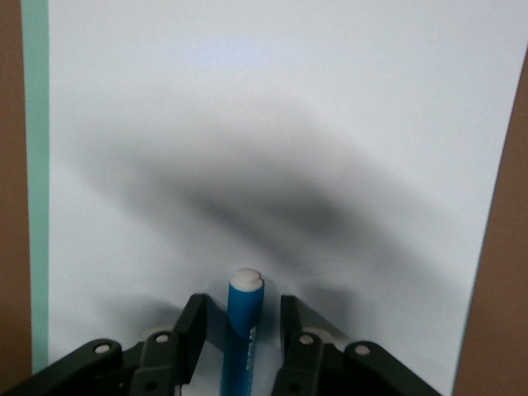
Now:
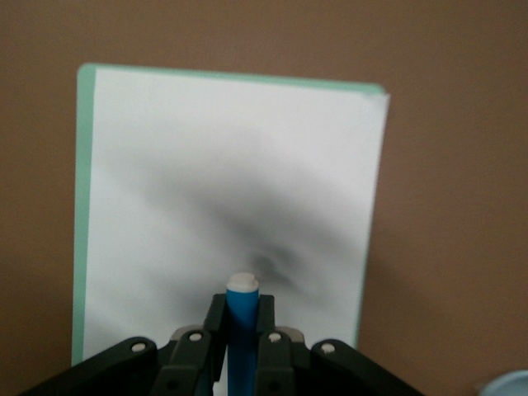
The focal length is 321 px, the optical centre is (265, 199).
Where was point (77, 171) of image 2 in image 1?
[30, 99]
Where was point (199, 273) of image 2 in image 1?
[218, 261]
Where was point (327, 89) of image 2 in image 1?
out of view
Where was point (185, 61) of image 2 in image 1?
out of view
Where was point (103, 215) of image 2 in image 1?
[71, 170]
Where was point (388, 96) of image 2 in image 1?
out of view
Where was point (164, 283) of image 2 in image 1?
[165, 274]
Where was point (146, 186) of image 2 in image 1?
[136, 123]
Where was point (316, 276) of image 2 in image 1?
[401, 269]
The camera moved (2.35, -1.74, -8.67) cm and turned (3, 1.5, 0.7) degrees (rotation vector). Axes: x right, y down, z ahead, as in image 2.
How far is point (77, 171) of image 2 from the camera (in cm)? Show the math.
In image 1: (30, 99)
Lens distortion: small
Corrected for the turn = (30, 99) rotated by (-3, -1.5, -0.7) degrees = (19, 118)
Parallax in x = 19 - 77 = -58 px
Pixels from centre = 19 - 265 = -246 px
Depth = (focal length * move right - pixels from centre * move ahead) / parallax = (321 * 2.35 - (-246) * (-8.67)) / (-58) = (754.35 - 2132.82) / (-58) = -1378.47 / (-58) = 23.8 cm
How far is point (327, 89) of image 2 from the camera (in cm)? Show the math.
In image 1: out of view, so can't triangulate
Depth by eye ≈ 22.5 cm
